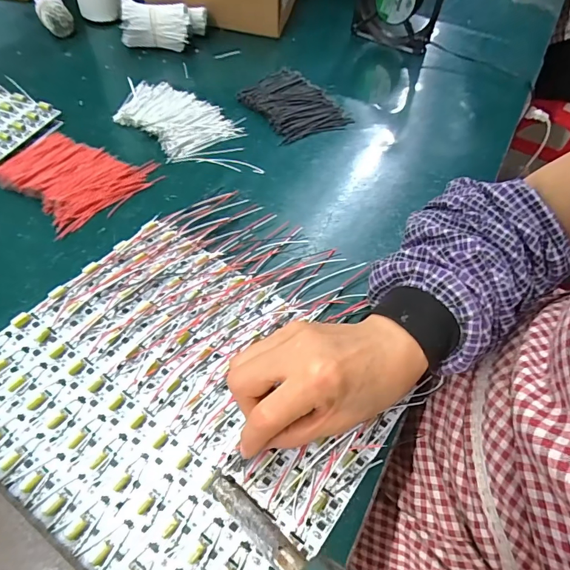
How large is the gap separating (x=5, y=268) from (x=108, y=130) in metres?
0.23

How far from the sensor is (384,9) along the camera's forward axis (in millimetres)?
624

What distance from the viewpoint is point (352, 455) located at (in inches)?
10.82

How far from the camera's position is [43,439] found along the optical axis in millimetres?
265

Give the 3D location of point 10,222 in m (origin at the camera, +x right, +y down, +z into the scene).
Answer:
(-0.270, -0.059, 0.394)

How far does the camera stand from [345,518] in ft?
0.83

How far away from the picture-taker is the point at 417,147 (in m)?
0.51

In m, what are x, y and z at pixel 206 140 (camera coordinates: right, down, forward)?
(-0.094, -0.168, 0.489)

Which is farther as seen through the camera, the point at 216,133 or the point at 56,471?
the point at 216,133

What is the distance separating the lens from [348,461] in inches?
10.73

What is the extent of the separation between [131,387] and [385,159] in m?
0.38

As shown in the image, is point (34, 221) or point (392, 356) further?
point (34, 221)

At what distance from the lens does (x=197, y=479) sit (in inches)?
10.14

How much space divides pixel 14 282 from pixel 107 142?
0.22 meters

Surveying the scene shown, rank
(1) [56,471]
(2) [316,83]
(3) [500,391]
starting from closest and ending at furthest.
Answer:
1. (1) [56,471]
2. (3) [500,391]
3. (2) [316,83]

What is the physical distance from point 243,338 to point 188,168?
0.778 ft

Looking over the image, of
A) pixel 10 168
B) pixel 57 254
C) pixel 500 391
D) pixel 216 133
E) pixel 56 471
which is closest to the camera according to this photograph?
pixel 56 471

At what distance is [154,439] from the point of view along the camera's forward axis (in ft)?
0.89

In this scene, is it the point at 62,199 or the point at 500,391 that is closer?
the point at 500,391

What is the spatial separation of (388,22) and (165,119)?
0.38m

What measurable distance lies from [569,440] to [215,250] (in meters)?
0.30

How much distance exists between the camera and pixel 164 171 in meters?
0.46

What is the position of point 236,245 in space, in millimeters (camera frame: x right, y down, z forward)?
(-47, -36, 389)
